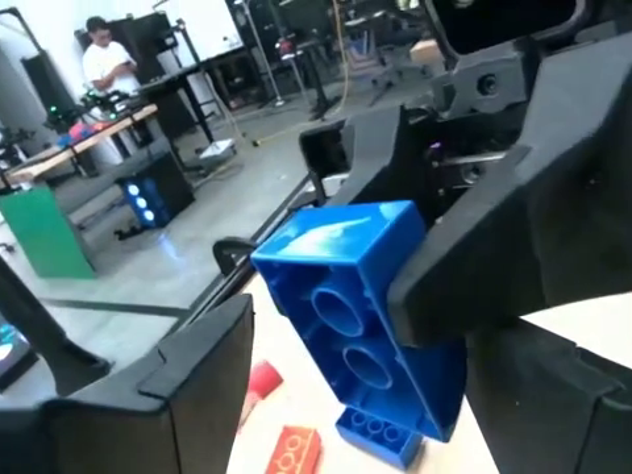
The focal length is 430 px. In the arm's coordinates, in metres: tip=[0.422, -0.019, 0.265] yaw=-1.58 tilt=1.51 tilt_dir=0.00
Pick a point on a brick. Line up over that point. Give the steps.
Brick: pixel (346, 316)
Going straight down, the gripper lands at: (348, 315)
Gap right in the picture ~ 0.001 m
Gap up in the picture ~ -0.016 m
Picture right, in the arm's axes = (cos(yaw), sin(yaw)) = (cos(-1.58), sin(-1.58)) = (-0.009, -1.000)
Picture up, in the arm's axes = (-sin(yaw), cos(yaw)) = (1.000, -0.009)
Move = gap right * picture right + gap up * picture up = 0.001 * (-0.009, -1.000) + (-0.016) * (1.000, -0.009) = (-0.016, -0.001) m
New position = tip + move = (0.422, -0.019) + (-0.016, -0.001) = (0.406, -0.020) m
Length of the move = sqrt((-0.016)**2 + (-0.001)**2) = 0.016 m
Lined up before moving (within 0.02 m)? 0.016 < 0.02, so yes
